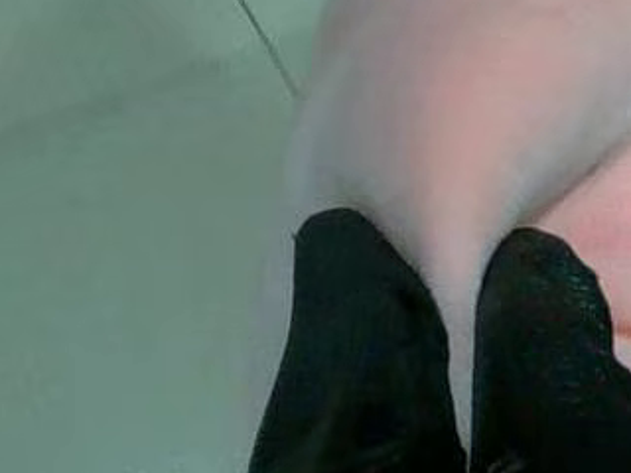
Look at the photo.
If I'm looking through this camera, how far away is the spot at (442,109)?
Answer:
Roughly 9.2 cm
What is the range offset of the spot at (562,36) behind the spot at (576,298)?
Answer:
Roughly 3.0 cm
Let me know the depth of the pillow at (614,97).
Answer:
Roughly 10.8 cm
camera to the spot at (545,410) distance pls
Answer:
Roughly 6.3 cm
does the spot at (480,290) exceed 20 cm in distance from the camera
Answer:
No
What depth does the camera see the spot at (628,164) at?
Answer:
Roughly 11.3 cm
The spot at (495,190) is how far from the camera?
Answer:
Roughly 8.9 cm
